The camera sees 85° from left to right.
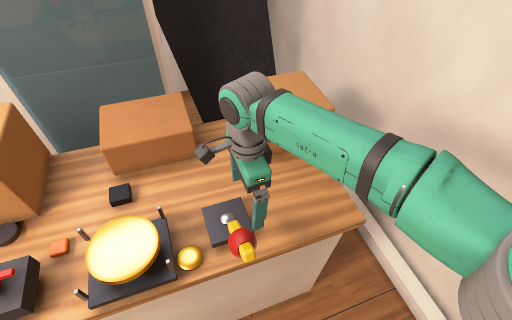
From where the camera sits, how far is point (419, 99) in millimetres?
1150

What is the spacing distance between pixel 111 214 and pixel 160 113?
0.35 m

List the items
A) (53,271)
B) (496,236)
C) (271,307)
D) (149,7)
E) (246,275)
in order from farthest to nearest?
(271,307), (149,7), (246,275), (53,271), (496,236)

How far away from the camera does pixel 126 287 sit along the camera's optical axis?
66.1cm

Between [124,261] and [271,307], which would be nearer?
[124,261]

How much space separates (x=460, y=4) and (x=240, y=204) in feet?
3.17

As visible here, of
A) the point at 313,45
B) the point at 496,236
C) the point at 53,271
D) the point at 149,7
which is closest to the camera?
the point at 496,236

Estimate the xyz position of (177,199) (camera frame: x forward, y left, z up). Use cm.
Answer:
(86.4, 24.3, -12.2)

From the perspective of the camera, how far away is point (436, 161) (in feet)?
0.85

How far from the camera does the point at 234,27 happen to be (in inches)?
57.80

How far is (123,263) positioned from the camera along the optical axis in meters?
0.63

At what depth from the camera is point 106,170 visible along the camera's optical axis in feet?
3.05

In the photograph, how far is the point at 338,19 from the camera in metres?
1.51

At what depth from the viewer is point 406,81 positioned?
118.9cm

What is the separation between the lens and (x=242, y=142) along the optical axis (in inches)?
17.92

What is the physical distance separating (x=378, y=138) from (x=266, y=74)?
1.55 metres

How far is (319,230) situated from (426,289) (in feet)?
3.17

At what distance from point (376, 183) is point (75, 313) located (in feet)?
2.41

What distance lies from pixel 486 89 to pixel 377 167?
0.92m

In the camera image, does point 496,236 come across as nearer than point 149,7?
Yes

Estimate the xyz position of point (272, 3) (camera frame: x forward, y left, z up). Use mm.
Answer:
(2220, -131, 1246)

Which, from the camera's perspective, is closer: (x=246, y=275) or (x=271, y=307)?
(x=246, y=275)

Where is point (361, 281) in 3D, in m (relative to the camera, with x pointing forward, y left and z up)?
(1.456, -0.551, -0.634)
